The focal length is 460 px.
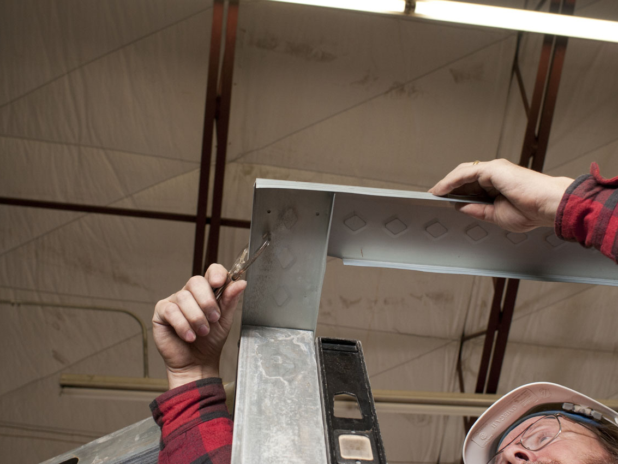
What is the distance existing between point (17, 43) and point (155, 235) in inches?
69.6

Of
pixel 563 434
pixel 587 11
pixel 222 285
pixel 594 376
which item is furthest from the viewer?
pixel 594 376

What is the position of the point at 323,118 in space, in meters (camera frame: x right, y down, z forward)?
(0.11, -0.92, 3.73)

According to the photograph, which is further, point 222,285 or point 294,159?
point 294,159

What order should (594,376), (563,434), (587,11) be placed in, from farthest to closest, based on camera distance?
(594,376), (587,11), (563,434)

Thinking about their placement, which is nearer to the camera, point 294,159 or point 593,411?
point 593,411

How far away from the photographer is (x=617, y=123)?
3703mm

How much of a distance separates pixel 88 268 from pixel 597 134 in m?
4.33

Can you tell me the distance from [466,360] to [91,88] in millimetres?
3907

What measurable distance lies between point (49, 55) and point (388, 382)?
155 inches

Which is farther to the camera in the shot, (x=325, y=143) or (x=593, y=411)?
(x=325, y=143)

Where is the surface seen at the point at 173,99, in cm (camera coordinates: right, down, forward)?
(-107, -105, 366)

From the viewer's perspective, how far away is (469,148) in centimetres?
381

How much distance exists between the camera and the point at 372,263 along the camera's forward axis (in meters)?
0.85

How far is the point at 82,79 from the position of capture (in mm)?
3554

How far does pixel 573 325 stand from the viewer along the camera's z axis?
4.10 meters

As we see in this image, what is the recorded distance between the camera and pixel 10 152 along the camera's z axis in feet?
12.1

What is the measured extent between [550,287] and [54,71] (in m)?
4.44

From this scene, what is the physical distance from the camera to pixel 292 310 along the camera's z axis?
0.82 meters

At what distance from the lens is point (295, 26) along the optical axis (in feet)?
11.6

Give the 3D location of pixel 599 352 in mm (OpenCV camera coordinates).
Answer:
(2626, 1086, 4177)

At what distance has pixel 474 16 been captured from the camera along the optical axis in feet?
8.14

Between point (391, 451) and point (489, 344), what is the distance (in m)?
1.50
